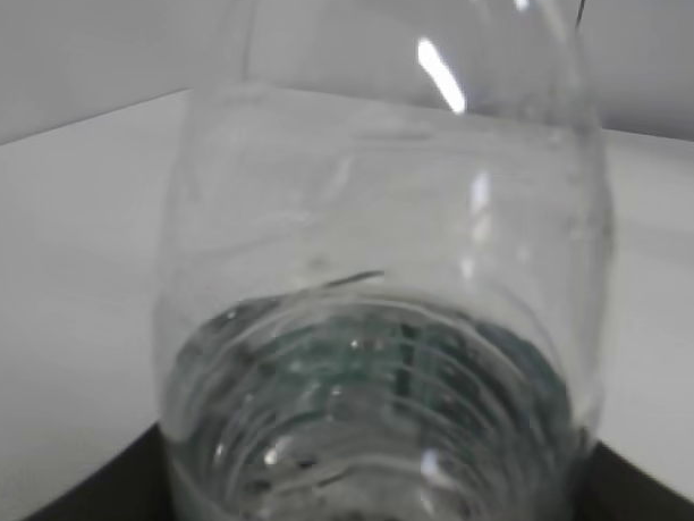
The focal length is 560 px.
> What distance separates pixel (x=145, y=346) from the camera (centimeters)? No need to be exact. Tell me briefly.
Pixel (x=145, y=346) has a depth from the camera of 22 cm.
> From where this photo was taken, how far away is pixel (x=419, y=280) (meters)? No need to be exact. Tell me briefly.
Measured from the camera, pixel (x=419, y=280) is 0.28 m away.
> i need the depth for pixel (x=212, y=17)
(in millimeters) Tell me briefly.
Seen from the camera, pixel (x=212, y=17) lies at a depth of 579 mm.
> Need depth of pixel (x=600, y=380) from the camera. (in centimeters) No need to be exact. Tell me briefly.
In camera coordinates, pixel (x=600, y=380) has a depth of 23 cm.
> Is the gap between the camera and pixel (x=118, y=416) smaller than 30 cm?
Yes
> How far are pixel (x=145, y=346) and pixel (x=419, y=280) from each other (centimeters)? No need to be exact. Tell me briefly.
Between pixel (x=145, y=346) and pixel (x=419, y=280), the distance is 13 cm.
